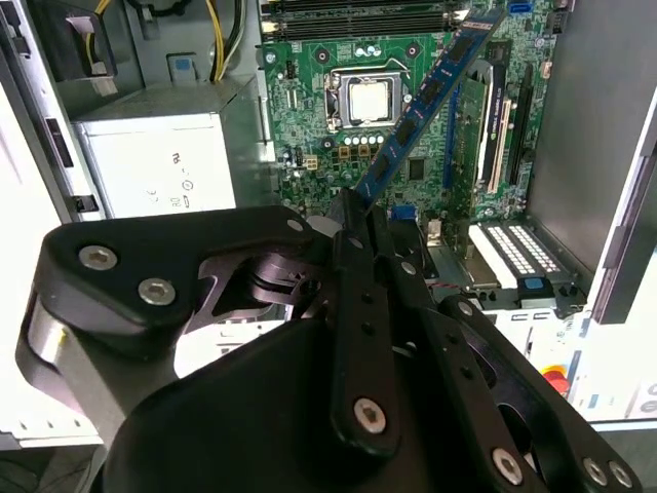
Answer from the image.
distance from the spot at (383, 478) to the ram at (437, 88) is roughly 5.6 inches
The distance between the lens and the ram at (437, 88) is 6.3 inches.
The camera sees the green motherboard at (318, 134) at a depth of 14.5 inches.
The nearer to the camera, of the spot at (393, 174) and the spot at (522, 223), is the spot at (393, 174).
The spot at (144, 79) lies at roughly 13.9 inches from the camera.
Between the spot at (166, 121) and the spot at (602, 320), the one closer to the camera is the spot at (166, 121).
